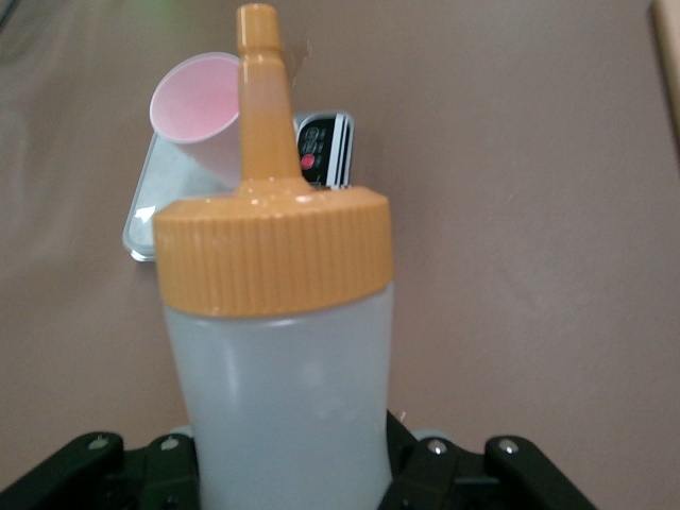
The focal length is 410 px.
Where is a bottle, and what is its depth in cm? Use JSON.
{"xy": [274, 270], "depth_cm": 8.3}
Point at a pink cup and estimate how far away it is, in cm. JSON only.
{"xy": [194, 101], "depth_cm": 28.8}
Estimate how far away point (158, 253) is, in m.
0.093
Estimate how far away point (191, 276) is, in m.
0.086
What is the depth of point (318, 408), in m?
0.095
